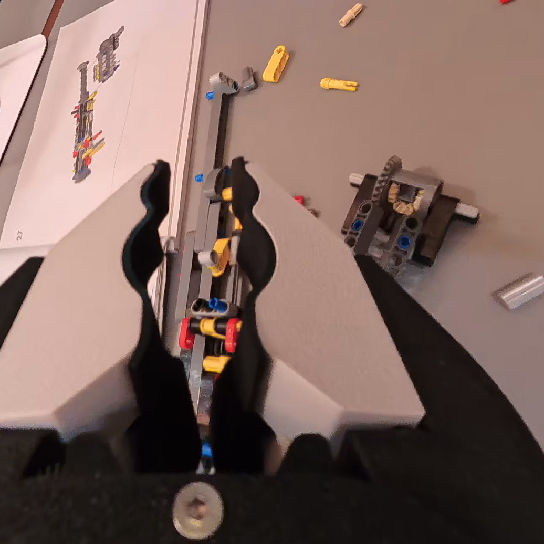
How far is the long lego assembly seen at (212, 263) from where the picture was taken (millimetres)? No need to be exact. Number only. 221
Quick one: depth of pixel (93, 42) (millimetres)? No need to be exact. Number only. 362
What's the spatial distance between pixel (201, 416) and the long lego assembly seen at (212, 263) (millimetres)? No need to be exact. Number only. 75
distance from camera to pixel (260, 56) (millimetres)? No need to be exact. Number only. 273
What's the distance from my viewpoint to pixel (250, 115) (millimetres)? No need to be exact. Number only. 264
